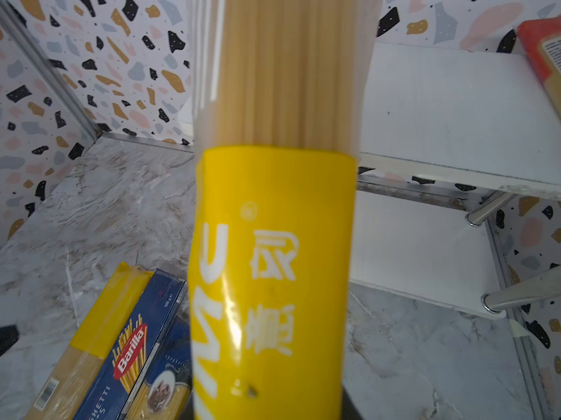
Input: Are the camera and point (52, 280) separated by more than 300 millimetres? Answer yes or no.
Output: yes
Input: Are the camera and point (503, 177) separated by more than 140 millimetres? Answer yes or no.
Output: yes
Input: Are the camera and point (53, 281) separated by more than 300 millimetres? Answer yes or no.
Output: yes
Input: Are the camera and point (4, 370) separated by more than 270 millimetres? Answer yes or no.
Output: yes
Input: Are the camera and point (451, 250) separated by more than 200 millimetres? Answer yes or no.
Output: yes
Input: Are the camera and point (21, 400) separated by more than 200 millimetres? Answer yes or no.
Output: yes
